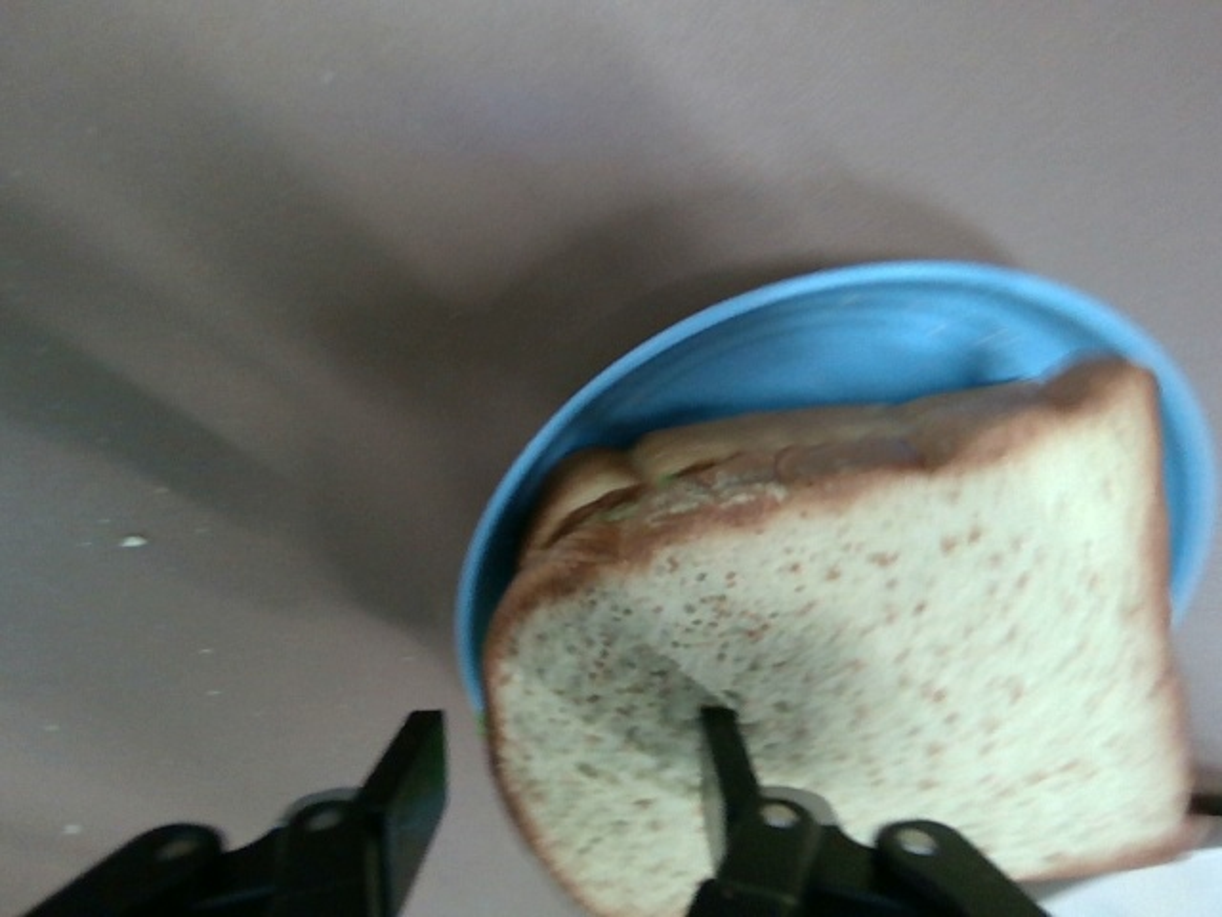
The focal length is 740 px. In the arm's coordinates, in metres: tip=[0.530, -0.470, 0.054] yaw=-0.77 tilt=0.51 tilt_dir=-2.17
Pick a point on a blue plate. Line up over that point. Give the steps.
Blue plate: pixel (905, 329)
Where the gripper would land: (570, 746)
Offset right in the image ≈ 0.087 m
Offset up in the image ≈ 0.072 m
Image right, in the arm's axes = (cos(yaw), sin(yaw)) = (cos(-0.77), sin(-0.77)) = (0.718, -0.696)
Image up, in the arm's axes = (-sin(yaw), cos(yaw)) = (0.696, 0.718)
Move = offset right · image right + offset up · image up = 0.087 · (0.718, -0.696) + 0.072 · (0.696, 0.718) = (0.113, -0.009) m
Target = tip + move = (0.530, -0.470) + (0.113, -0.009) = (0.643, -0.479) m
Length of the move = √(0.113² + (-0.009)²) = 0.113 m
Lined up before moving (within 0.02 m)? 0.113 ≥ 0.02, so no
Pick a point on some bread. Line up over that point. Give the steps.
Bread: pixel (919, 591)
Where the gripper would land: (570, 746)
Offset right in the image ≈ 0.070 m
Offset up in the image ≈ 0.043 m
Image right, in the arm's axes = (cos(yaw), sin(yaw)) = (cos(-0.77), sin(-0.77)) = (0.718, -0.696)
Image up, in the arm's axes = (-sin(yaw), cos(yaw)) = (0.696, 0.718)
Move = offset right · image right + offset up · image up = 0.070 · (0.718, -0.696) + 0.043 · (0.696, 0.718) = (0.080, -0.018) m
Target = tip + move = (0.530, -0.470) + (0.080, -0.018) = (0.610, -0.488) m
Length of the move = √(0.080² + (-0.018)²) = 0.082 m
Lined up before moving (within 0.02 m)? 0.082 ≥ 0.02, so no
